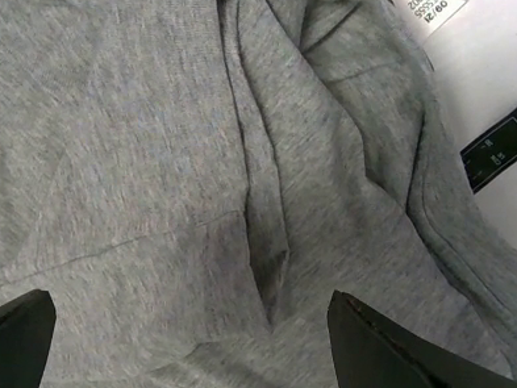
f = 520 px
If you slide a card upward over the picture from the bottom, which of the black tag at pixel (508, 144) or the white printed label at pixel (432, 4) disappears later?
the white printed label
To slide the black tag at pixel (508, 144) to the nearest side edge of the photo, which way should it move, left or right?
right
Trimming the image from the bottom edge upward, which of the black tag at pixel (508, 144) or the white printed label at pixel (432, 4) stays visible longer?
the white printed label
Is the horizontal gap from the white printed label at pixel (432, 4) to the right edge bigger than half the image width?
no
